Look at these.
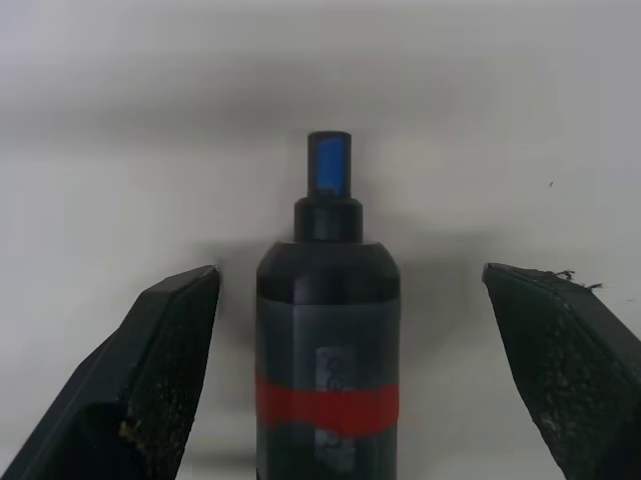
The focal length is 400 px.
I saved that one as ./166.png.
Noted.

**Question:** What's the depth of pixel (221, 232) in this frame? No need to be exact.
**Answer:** 10 centimeters

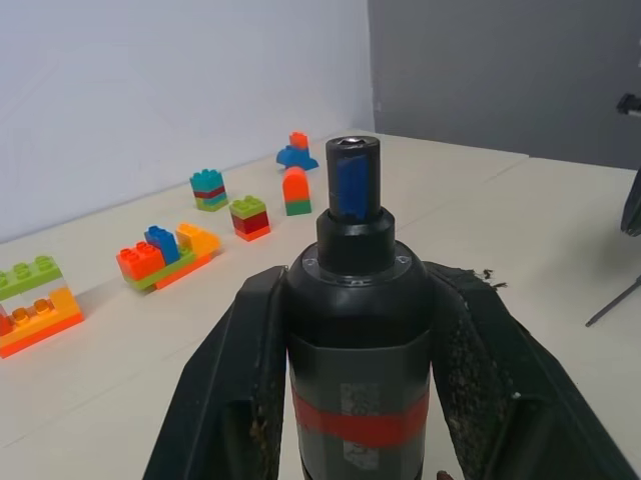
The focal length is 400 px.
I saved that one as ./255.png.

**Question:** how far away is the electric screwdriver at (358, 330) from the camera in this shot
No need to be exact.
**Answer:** 8 centimeters

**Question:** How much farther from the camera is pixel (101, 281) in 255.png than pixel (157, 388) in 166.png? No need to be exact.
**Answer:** 33 centimeters

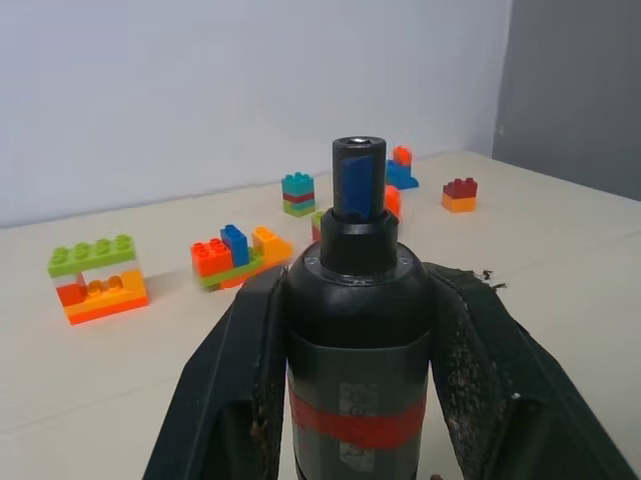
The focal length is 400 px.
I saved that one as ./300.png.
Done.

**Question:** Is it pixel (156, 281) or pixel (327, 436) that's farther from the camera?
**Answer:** pixel (156, 281)

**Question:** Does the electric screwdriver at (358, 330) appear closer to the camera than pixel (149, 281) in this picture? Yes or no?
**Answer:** yes

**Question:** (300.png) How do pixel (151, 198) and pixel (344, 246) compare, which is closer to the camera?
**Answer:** pixel (344, 246)

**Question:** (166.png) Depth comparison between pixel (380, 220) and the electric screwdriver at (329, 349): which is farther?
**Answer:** pixel (380, 220)

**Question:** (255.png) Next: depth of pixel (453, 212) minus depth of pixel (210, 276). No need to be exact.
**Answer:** 6 centimeters

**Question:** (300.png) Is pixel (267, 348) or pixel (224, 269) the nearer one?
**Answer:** pixel (267, 348)

